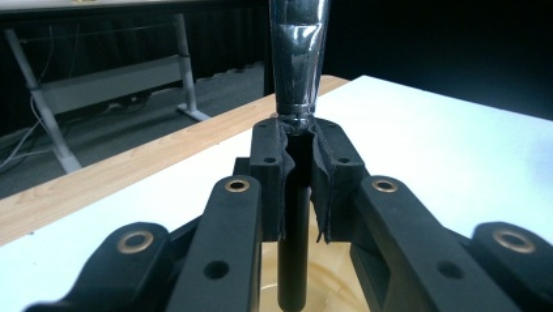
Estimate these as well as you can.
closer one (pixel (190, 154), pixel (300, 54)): Pixel (300, 54).
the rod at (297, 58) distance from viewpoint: 8.6cm.
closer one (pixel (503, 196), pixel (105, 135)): Pixel (503, 196).
